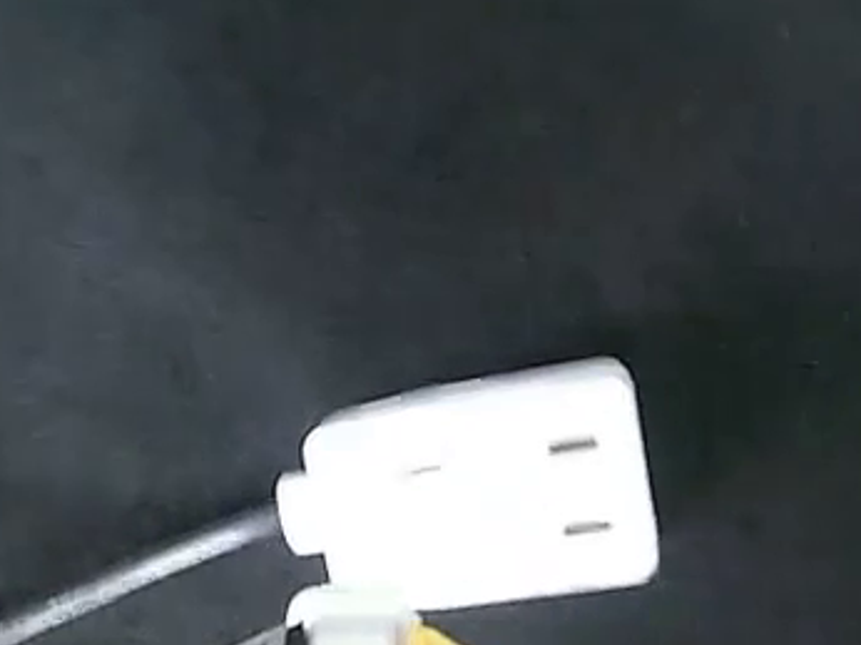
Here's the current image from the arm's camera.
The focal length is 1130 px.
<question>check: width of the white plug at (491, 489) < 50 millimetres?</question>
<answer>Yes</answer>
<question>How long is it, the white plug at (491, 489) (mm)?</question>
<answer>56 millimetres</answer>
